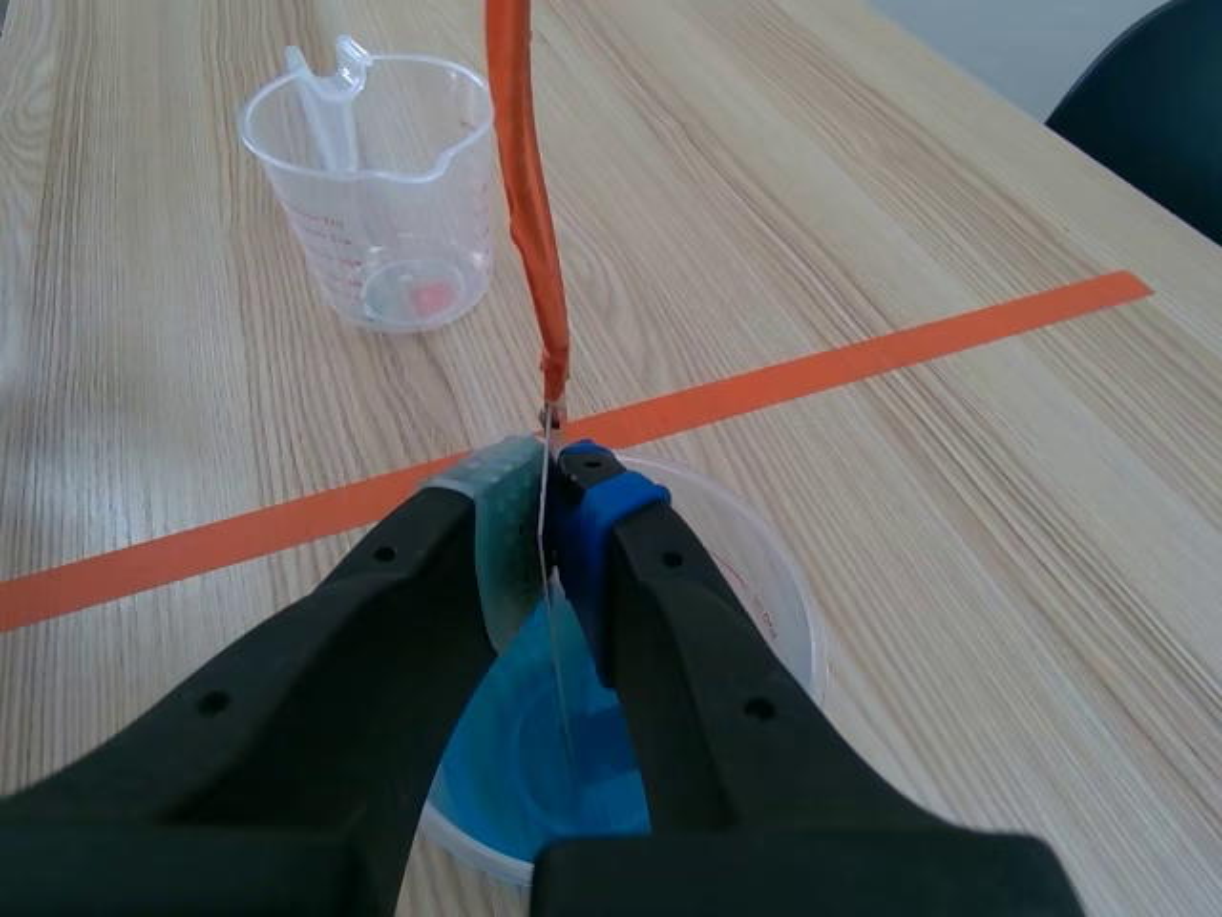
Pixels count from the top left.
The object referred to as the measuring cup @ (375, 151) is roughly 11.2 centimeters long.
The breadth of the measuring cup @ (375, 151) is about 7.6 centimeters.
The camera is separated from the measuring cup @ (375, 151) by 32.8 centimeters.
